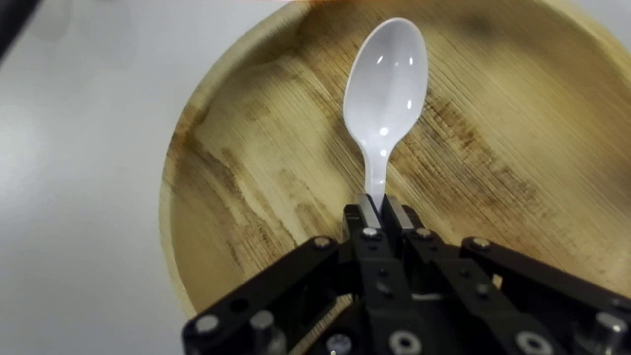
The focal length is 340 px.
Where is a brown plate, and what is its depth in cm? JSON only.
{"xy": [509, 173], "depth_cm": 17.9}
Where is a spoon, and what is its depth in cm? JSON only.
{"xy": [386, 85], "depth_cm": 16.1}
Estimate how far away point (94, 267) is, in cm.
21.4
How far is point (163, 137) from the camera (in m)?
0.190
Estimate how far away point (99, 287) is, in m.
0.217
